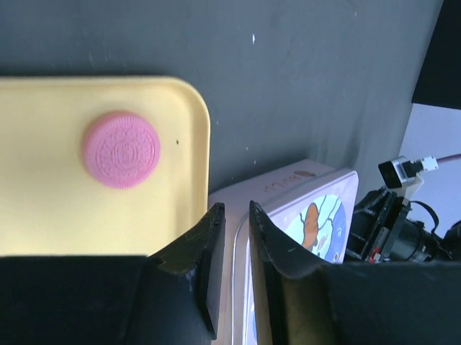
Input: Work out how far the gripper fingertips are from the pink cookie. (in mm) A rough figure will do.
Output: 72 millimeters
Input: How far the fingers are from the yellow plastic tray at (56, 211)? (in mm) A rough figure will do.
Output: 95 millimeters
